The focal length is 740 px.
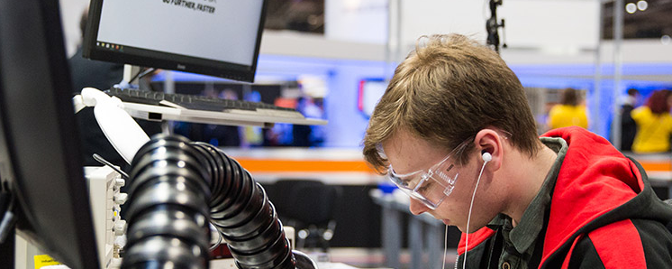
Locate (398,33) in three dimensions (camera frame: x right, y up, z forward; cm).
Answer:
(42, 67, 491)

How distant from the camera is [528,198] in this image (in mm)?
1247

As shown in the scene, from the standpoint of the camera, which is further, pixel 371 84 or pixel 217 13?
pixel 371 84

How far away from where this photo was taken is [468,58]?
118 cm

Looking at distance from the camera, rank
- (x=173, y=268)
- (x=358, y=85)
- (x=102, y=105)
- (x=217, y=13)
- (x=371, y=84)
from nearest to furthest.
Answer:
(x=173, y=268) → (x=102, y=105) → (x=217, y=13) → (x=371, y=84) → (x=358, y=85)

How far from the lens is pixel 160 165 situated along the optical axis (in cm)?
62

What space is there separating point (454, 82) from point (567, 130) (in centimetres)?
32

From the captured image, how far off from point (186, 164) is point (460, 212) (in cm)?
71

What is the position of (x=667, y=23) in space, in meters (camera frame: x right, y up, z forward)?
(8.02, 2.69, 17.89)

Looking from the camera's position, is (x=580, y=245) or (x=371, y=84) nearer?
(x=580, y=245)

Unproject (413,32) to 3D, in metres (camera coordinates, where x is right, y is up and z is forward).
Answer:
(0.52, 0.69, 4.97)

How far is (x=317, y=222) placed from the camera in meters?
5.70

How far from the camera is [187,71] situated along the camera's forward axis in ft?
6.13

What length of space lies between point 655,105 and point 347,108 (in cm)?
337

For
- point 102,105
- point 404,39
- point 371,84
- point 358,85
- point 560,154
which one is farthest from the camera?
point 358,85

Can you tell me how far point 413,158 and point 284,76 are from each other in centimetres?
795

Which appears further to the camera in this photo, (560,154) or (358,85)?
(358,85)

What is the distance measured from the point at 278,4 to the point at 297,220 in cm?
1352

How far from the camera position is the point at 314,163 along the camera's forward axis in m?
7.09

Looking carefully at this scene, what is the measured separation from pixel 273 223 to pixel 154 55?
947 mm

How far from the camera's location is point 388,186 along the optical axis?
6356mm

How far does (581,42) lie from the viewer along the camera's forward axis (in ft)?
16.8

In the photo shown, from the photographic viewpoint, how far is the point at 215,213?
0.81 metres
